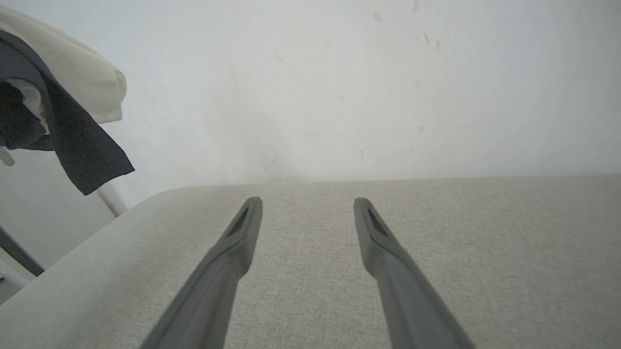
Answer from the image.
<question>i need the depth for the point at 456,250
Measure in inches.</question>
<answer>Approximately 9.3 inches.</answer>
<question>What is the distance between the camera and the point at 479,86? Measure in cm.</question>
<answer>Approximately 40.6 centimetres.</answer>
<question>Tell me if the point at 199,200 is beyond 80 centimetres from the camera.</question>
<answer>No.</answer>
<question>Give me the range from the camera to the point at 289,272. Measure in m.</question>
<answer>Approximately 0.250 metres.</answer>
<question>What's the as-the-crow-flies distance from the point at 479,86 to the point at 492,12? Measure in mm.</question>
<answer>Approximately 112 millimetres.</answer>
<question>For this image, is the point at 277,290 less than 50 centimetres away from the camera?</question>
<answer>Yes.</answer>
